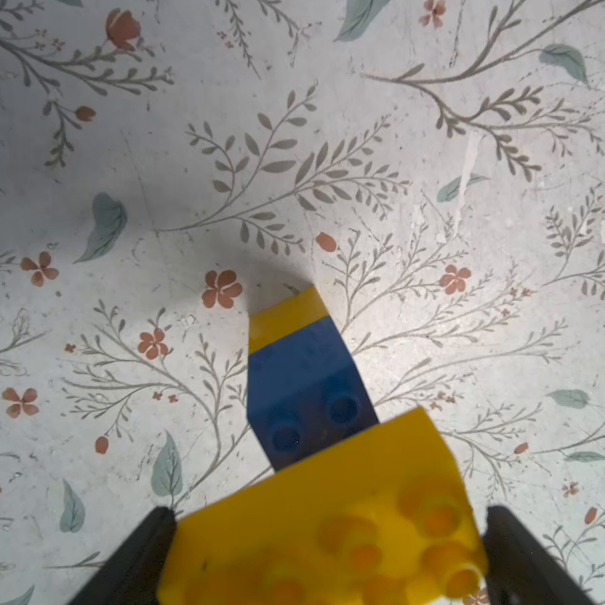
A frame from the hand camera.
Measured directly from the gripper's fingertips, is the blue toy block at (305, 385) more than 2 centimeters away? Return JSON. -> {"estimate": true}
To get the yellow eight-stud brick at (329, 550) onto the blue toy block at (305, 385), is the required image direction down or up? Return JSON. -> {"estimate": "up"}
